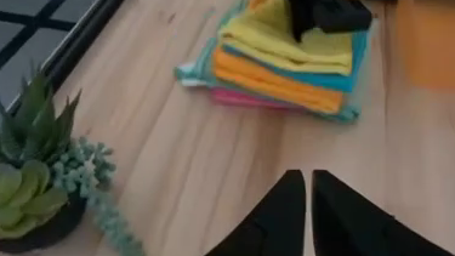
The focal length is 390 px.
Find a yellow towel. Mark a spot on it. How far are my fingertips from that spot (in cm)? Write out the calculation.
Where the fingertips would meet: pixel (313, 192), depth ≈ 11.0 cm
Yellow towel: pixel (256, 30), depth ≈ 41.8 cm
Forward = object depth - fingertip depth = 41.8 - 11.0 = 30.8 cm
Right of the fingertips ≈ -3.2 cm
Down from the fingertips ≈ -11.8 cm
Straight-line distance = √(forward² + right² + down²) = √(30.8² + (-3.2)² + (-11.8)²) = 33.1 cm
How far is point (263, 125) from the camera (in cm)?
44.7
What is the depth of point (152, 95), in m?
0.471
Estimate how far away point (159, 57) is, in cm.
51.3
